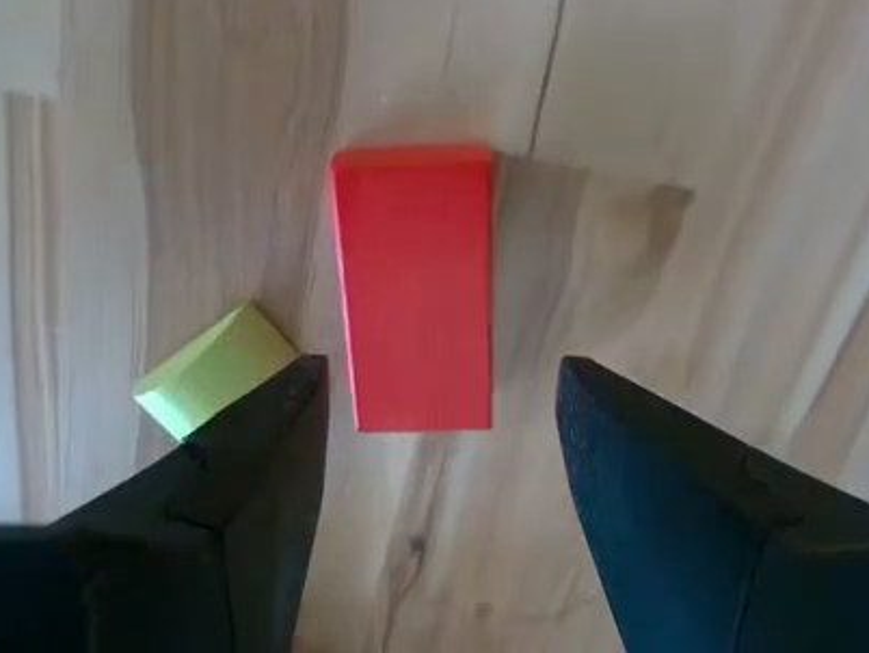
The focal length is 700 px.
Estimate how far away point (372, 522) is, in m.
0.18
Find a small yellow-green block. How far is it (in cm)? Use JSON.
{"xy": [217, 370], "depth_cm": 15.2}
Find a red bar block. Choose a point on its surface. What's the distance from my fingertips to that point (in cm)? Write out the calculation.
Where the fingertips would meet: at (456, 392), depth ≈ 11.0 cm
Red bar block: at (413, 286), depth ≈ 13.8 cm
Forward = object depth - fingertip depth = 13.8 - 11.0 = 2.8 cm
Right of the fingertips ≈ -0.6 cm
Down from the fingertips ≈ -1.6 cm
Distance = sqrt(forward^2 + right^2 + down^2) = sqrt(2.8^2 + (-0.6)^2 + (-1.6)^2) = 3.3 cm
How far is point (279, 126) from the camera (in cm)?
14.3
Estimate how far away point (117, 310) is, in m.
0.16
